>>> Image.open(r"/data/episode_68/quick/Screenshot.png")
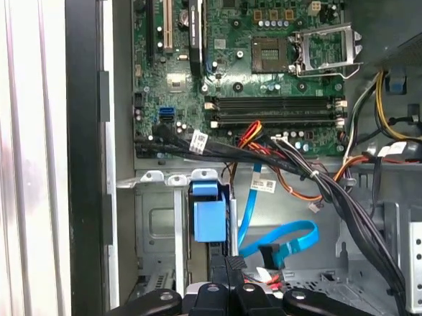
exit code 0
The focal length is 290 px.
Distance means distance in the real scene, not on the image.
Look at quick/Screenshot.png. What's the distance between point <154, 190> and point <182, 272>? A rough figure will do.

16 centimetres

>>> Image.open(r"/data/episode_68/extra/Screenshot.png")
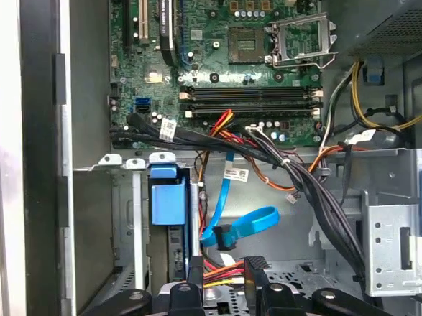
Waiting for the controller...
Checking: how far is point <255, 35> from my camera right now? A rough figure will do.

33 centimetres

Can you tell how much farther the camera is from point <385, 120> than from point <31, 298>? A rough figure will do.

18 centimetres

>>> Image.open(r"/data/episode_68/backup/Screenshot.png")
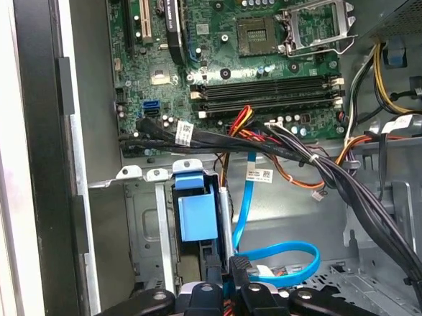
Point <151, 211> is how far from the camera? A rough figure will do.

32 centimetres

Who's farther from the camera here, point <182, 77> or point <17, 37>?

point <182, 77>

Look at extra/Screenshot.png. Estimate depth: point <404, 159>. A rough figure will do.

20 centimetres

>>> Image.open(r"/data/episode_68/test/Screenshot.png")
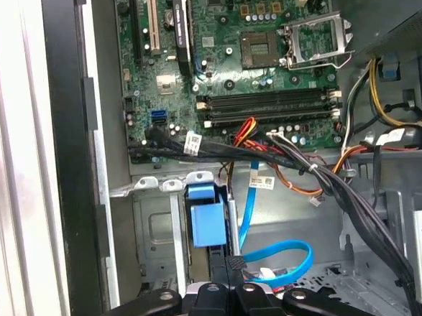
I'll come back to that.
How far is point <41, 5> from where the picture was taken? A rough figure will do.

16 centimetres

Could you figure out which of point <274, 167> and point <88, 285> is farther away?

point <274, 167>

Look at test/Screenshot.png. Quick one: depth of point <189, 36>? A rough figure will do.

26 centimetres

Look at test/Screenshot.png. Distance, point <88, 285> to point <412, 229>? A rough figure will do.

21 centimetres

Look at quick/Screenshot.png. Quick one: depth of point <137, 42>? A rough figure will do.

33 centimetres

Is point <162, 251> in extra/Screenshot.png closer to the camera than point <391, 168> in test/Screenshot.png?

yes

